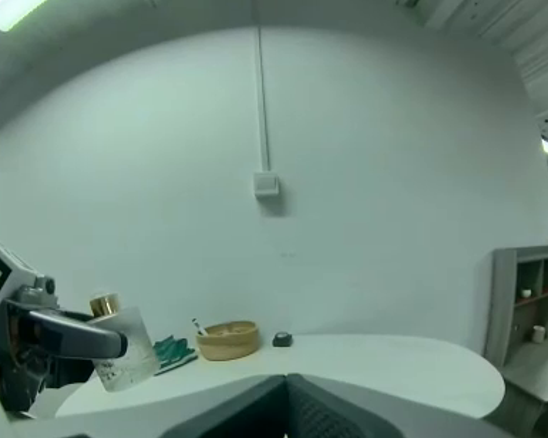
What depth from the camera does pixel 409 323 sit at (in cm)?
75.9

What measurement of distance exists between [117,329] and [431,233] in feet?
3.482

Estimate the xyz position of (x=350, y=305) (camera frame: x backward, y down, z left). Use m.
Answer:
(-0.771, 0.333, -0.307)

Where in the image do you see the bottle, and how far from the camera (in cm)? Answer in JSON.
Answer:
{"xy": [124, 329], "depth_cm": 17.1}

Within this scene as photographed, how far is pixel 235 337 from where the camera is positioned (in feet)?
2.048

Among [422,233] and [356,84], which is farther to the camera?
[356,84]

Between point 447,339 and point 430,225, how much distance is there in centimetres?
56.6

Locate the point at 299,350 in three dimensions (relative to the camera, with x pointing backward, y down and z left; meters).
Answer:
(-0.635, 0.444, -0.087)

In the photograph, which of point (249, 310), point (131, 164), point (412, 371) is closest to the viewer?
point (412, 371)

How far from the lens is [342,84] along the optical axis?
2.920ft

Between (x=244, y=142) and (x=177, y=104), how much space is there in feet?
1.184

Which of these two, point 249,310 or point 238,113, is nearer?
point 249,310

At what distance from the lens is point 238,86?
884 mm

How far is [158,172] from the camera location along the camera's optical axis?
32.80 inches

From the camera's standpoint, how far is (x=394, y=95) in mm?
890

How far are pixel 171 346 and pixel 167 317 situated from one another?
209mm

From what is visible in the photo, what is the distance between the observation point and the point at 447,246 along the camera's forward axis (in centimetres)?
80.4

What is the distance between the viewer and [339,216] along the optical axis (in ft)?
2.675
